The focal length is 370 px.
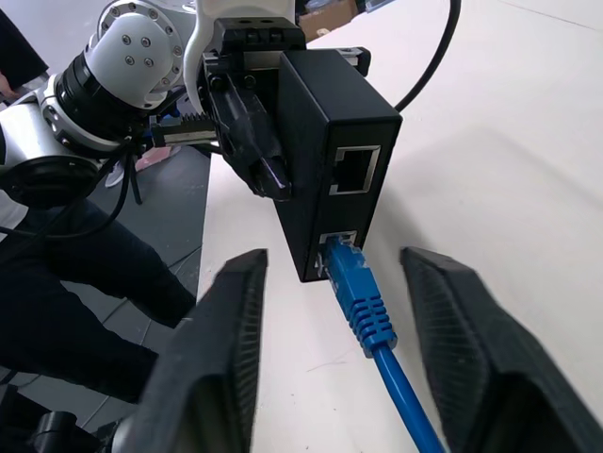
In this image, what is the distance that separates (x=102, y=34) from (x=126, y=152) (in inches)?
3.40

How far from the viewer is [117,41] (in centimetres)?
21.2

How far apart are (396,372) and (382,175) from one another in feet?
0.18

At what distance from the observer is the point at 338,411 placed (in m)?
0.18

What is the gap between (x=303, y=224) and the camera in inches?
4.83

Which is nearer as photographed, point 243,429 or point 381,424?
point 243,429

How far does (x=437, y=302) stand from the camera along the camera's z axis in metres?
0.08

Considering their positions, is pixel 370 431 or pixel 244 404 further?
pixel 370 431

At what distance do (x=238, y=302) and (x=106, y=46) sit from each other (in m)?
0.21

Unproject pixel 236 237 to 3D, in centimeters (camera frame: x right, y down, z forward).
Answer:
(-5.0, 0.9, 30.7)

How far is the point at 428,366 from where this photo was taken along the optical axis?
84mm

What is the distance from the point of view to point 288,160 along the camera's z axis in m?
0.12

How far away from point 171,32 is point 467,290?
0.21 m

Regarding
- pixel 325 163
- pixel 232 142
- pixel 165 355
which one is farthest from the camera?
pixel 232 142

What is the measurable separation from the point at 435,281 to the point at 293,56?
87 mm

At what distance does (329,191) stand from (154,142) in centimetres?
9.9

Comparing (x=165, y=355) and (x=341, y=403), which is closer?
(x=165, y=355)

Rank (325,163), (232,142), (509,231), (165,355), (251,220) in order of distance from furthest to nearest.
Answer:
(251,220) → (509,231) → (232,142) → (325,163) → (165,355)

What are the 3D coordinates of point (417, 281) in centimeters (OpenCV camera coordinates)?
(2.9, 1.3, 8.9)

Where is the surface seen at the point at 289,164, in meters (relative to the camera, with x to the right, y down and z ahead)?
(-0.003, -0.021, 0.126)

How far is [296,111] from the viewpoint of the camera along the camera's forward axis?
0.12 metres

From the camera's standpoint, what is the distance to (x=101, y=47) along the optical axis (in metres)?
0.22

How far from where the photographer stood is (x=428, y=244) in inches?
9.00
